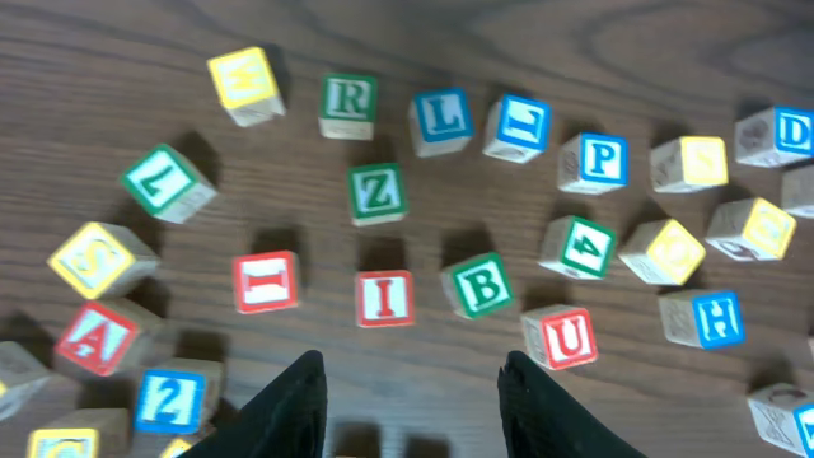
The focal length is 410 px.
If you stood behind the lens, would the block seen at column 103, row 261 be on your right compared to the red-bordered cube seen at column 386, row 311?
No.
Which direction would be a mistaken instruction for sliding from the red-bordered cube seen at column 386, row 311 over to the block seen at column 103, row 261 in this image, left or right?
Right.
